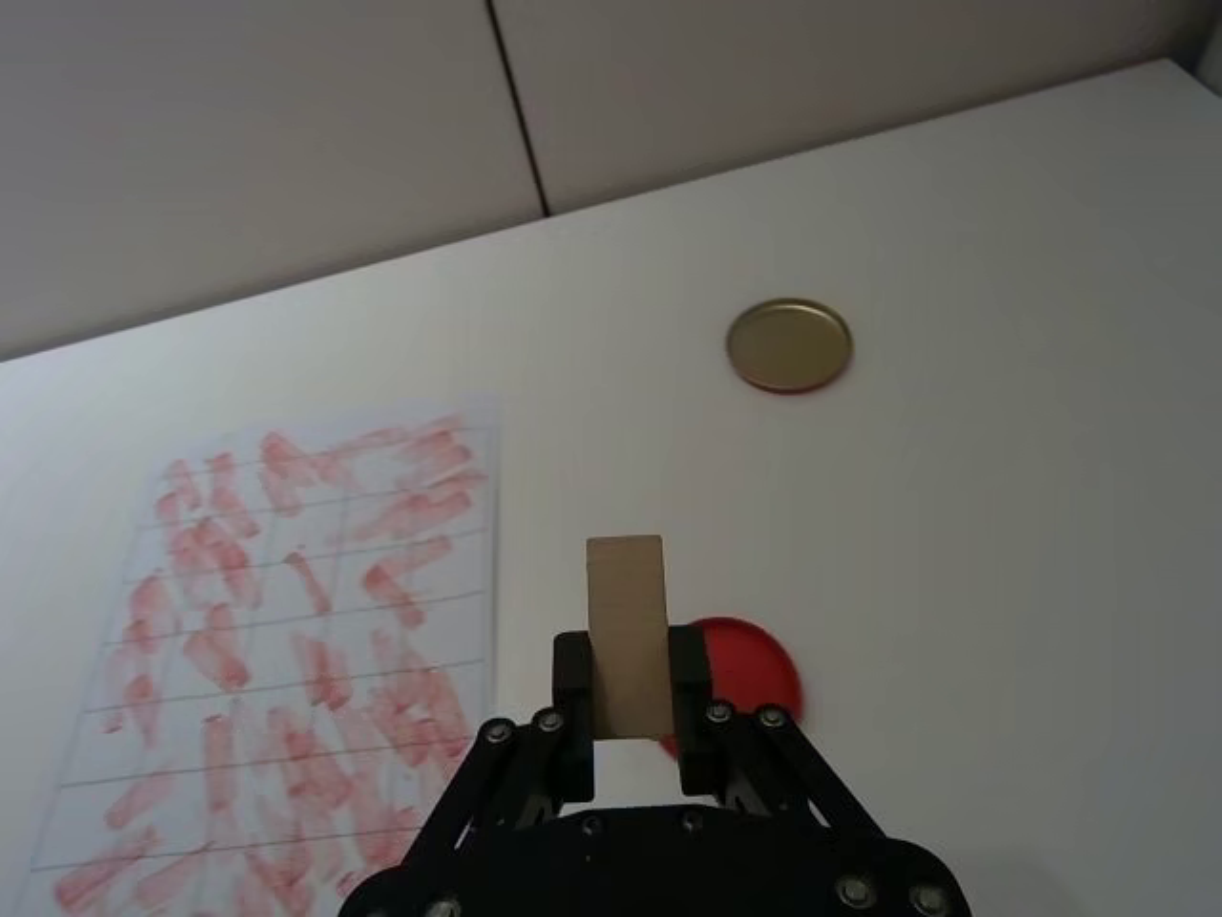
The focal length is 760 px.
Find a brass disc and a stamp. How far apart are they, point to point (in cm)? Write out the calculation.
Brass disc: pixel (791, 346), depth: about 40.3 cm
Stamp: pixel (629, 629), depth: about 16.8 cm
Difference across the image: about 13.6 cm
Depth difference = 40.3 - 16.8 = 23.5 cm
Straight-line distance = sqrt(difference across the image^2 + depth difference^2) = sqrt(13.6^2 + 23.5^2) = 27.2 cm
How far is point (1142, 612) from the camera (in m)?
0.299
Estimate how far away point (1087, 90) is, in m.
0.484
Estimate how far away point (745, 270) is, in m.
0.444
